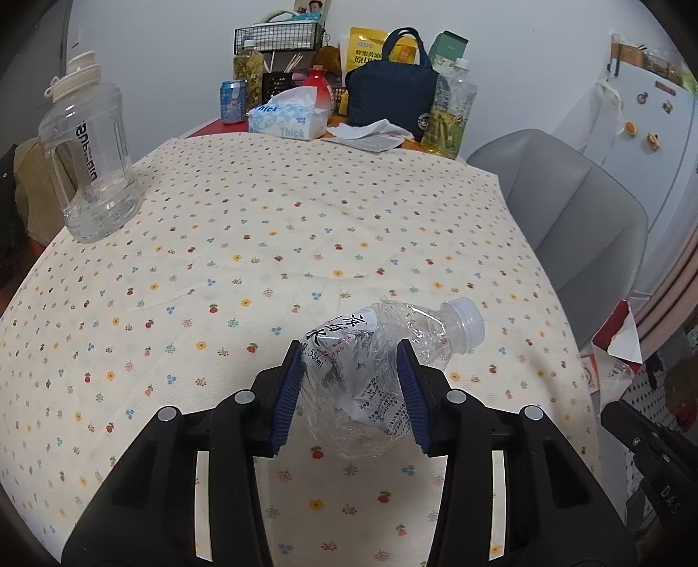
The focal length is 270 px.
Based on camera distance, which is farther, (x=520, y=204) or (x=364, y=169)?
(x=520, y=204)

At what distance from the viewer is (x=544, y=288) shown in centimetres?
25.7

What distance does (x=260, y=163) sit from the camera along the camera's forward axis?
1.195 ft

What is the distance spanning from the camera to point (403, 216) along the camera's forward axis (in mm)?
305

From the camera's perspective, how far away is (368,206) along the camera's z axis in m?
0.307

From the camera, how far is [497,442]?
5.9 cm

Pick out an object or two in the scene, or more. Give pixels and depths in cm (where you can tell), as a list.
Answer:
- tissue box (288, 120): 42.1 cm
- crushed clear plastic bottle (362, 375)
- big clear water jug (87, 162)
- wrapper (620, 336)

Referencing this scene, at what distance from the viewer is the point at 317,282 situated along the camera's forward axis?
215 millimetres

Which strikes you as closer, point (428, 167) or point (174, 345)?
point (174, 345)

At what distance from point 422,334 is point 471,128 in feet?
3.248

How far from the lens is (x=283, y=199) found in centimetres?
29.2

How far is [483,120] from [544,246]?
60.4 centimetres

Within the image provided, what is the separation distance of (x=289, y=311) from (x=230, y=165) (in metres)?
0.284

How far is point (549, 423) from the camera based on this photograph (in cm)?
5.4

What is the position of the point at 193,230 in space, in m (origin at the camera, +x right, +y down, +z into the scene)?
(-0.161, -0.051, 0.242)

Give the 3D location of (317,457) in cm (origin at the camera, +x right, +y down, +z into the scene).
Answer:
(-1.7, 9.9, 12.6)

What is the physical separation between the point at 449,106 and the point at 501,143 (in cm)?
17.1
